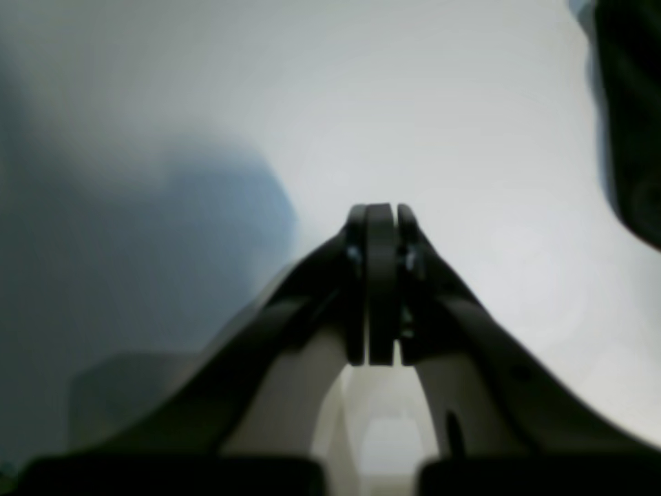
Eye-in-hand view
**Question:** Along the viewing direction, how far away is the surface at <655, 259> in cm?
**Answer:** 15.6 cm

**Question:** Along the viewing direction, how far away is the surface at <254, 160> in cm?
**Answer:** 17.4 cm

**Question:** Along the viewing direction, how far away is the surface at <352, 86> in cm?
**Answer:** 17.5 cm

